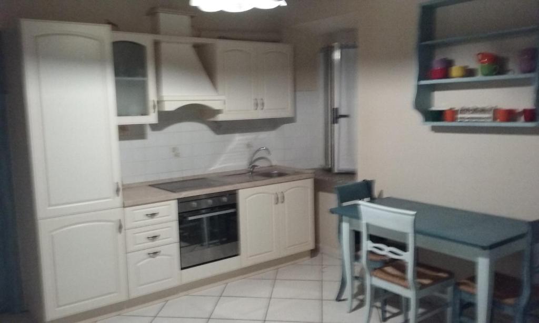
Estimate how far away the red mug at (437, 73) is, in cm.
302.7
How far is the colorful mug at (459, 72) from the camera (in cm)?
293.2
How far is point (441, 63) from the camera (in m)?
3.027
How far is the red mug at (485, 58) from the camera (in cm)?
276.4
